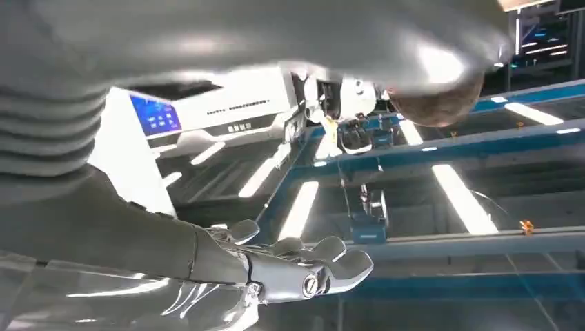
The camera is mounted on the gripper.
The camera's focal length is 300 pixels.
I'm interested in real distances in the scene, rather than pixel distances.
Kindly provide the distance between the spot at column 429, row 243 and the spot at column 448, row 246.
That's roughly 0.5 feet.
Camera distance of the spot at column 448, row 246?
Somewhere near 7.5 feet.
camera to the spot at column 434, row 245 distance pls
7.5 feet.
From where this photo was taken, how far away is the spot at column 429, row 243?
Its depth is about 7.6 feet.
